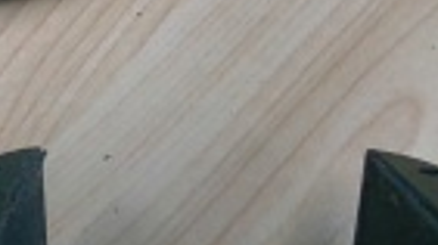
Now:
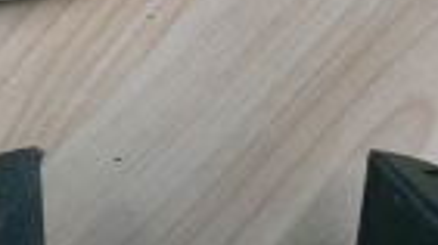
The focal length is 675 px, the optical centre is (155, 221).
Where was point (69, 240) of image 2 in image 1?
[59, 237]
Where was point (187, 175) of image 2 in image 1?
[176, 172]
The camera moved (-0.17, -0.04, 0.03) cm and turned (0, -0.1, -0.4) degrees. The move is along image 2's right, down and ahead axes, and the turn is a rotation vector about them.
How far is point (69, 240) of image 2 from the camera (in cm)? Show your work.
Same point in image 1: (59, 237)
Lens distortion: small
Corrected for the turn = (59, 237) rotated by (0, 0.1, 0.4) degrees = (60, 236)
Disparity in x = 60 - 69 = -9 px, too small to triangulate
Depth by eye ~ 11.1 cm
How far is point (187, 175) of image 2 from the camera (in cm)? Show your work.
Same point in image 1: (176, 172)
Lens distortion: small
Corrected for the turn = (176, 172) rotated by (0, 0.1, 0.4) degrees = (178, 172)
Disparity in x = 178 - 187 = -9 px, too small to triangulate
Depth by eye ~ 11.7 cm
